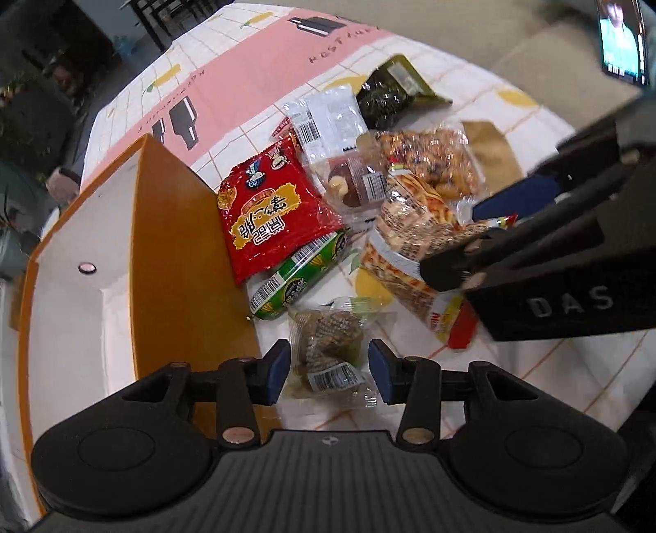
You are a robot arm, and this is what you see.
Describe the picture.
Black gripper jaws reach toward a pile of packaged snacks on a table with a patterned cloth, beside an open orange box with a white interior.
Measure the straight-line distance from the surface at (545, 136) to the spot at pixel (545, 369). A rough figure will do. Write numbers in words.
nineteen centimetres
How far is the spot at pixel (545, 369) from me, looking through this camera? A rough figure will do. Write numbers in words.
fifteen centimetres
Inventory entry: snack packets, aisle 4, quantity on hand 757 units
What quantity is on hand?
The quantity on hand is 757 units.
How much distance separates the camera from the surface at (545, 136)? A rough figure will do. Write numbers in words.
twenty centimetres
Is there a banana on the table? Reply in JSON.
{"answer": "no"}
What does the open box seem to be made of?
The open box seems to be made of cardboard.
